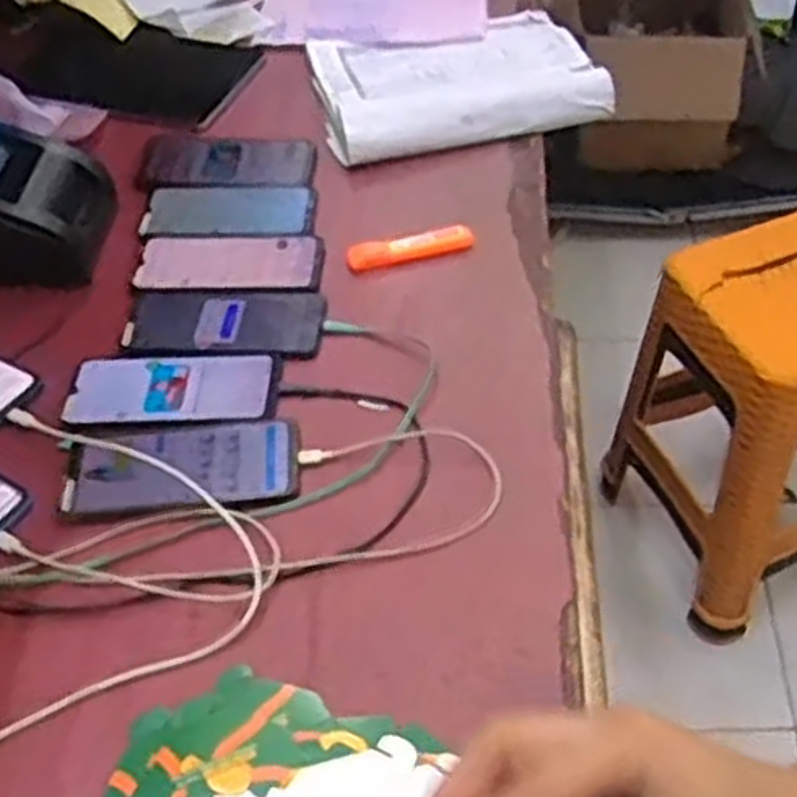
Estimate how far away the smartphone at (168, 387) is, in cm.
84.7
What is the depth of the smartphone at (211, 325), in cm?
90.2
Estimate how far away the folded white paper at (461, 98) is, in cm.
117.0
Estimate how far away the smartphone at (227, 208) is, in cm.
101.2
